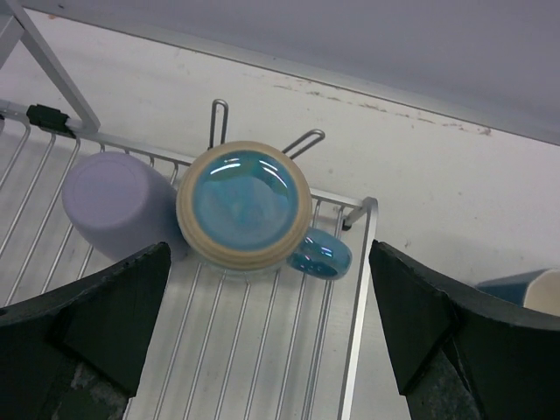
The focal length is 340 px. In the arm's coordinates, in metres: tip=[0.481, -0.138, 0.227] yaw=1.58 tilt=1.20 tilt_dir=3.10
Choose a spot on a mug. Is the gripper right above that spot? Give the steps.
Mug: at (243, 196)
Where the gripper would land: (246, 309)
Offset right in the picture ≈ -0.011 m
Offset up in the picture ≈ 0.052 m
Picture right, in the arm's axes = (cos(yaw), sin(yaw)) = (cos(1.58), sin(1.58)) = (-0.009, 1.000)
Picture up, in the arm's axes = (-sin(yaw), cos(yaw)) = (-1.000, -0.009)
Move = offset right × picture right + offset up × picture up = -0.011 × (-0.009, 1.000) + 0.052 × (-1.000, -0.009) = (-0.052, -0.011) m
Target = tip + move = (0.481, -0.138) + (-0.052, -0.011) = (0.429, -0.149) m
Length of the move = √((-0.052)² + (-0.011)²) = 0.053 m
Lined up (within 0.02 m)? 0.053 ≥ 0.02, so no
